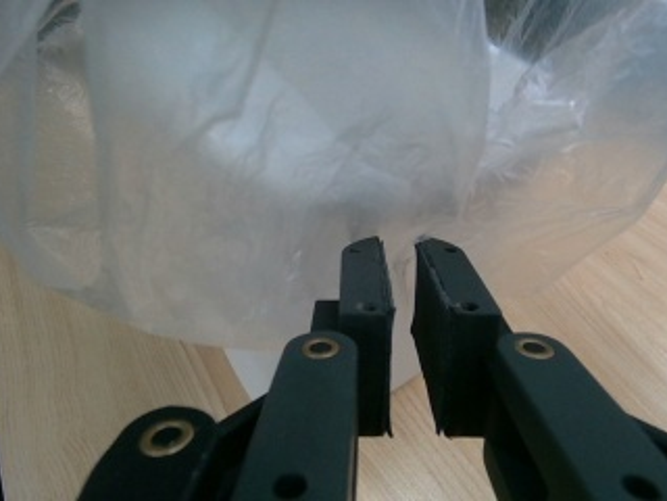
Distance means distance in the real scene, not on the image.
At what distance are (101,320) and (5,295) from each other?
0.185 feet

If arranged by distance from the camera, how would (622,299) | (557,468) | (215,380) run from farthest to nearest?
1. (622,299)
2. (215,380)
3. (557,468)

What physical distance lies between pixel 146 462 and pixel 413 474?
0.616 ft

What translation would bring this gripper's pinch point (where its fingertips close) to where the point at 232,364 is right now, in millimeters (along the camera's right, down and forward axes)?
(-68, 53, 129)

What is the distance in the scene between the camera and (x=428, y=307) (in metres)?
0.086

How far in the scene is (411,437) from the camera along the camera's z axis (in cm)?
22.0

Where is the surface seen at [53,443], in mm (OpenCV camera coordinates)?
(-123, 85, 205)

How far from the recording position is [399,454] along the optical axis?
0.214 metres

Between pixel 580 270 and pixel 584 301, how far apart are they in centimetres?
3.0

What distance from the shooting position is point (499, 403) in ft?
0.226

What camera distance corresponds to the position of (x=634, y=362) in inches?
10.41

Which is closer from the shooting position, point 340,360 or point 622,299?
point 340,360

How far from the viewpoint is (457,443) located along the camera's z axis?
22.0 centimetres

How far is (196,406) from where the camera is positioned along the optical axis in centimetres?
22.4

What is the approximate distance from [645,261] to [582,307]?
3.48 inches

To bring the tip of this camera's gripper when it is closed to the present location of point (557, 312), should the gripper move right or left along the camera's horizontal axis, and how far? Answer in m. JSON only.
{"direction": "right", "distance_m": 0.131}

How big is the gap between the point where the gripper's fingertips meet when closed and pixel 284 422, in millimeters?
65

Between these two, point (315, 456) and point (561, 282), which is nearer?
point (315, 456)

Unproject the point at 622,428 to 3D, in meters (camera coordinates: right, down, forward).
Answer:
(0.033, 0.020, 0.049)

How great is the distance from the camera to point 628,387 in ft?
0.824

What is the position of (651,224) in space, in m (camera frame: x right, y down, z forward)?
(0.271, -0.022, 0.369)

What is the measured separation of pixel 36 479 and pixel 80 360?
57mm

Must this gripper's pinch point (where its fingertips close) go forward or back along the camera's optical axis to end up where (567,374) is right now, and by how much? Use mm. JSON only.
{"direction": "back", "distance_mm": 52}

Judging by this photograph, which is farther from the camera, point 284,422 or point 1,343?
point 1,343

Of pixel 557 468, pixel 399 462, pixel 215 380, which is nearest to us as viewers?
pixel 557 468

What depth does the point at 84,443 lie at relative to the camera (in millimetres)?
206
